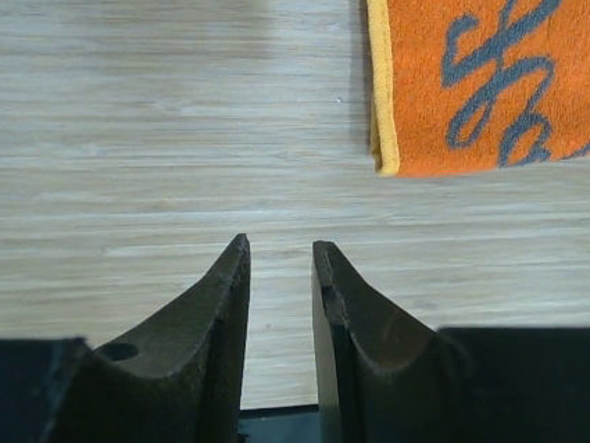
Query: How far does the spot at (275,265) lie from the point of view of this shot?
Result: 0.259 m
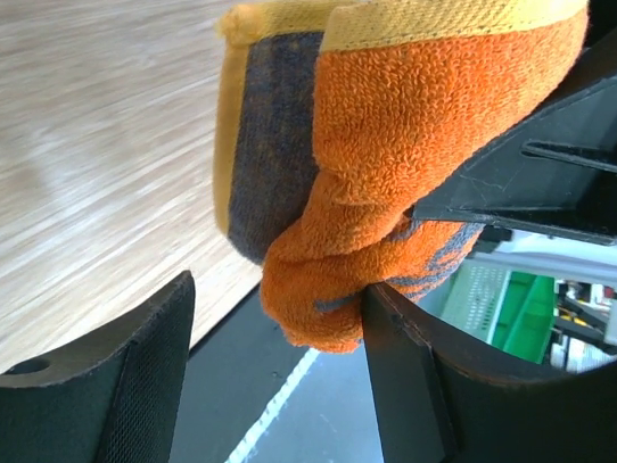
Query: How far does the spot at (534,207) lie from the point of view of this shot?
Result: 0.143 m
